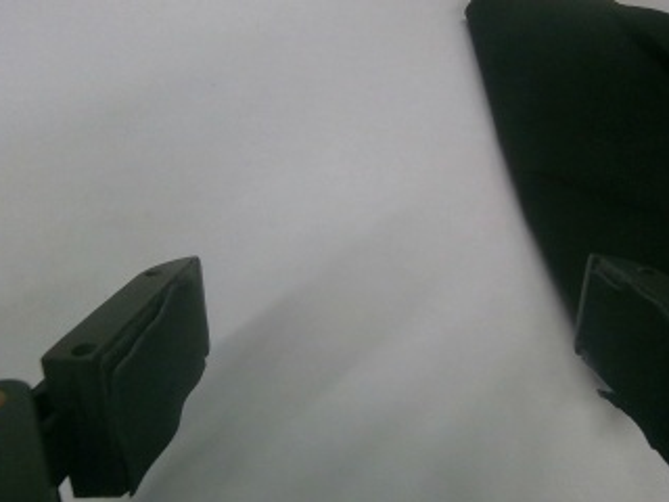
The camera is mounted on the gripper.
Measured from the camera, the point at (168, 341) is 8.0 cm away.
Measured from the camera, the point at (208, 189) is 15.2 cm away.
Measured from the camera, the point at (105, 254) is 13.6 cm away.
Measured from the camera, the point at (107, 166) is 14.8 cm away.
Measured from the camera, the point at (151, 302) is 7.7 cm away.
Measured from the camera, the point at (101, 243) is 13.7 cm away.
